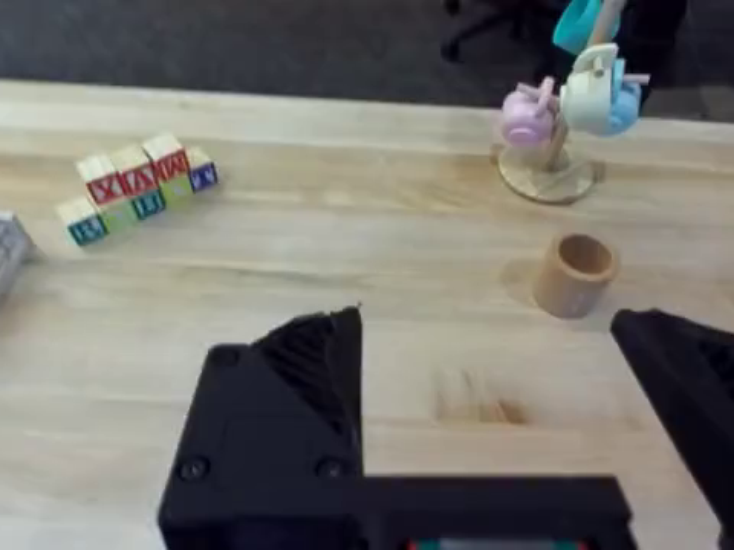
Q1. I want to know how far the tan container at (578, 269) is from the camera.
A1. 494 millimetres

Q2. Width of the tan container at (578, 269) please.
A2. 53 millimetres

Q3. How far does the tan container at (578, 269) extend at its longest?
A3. 75 millimetres

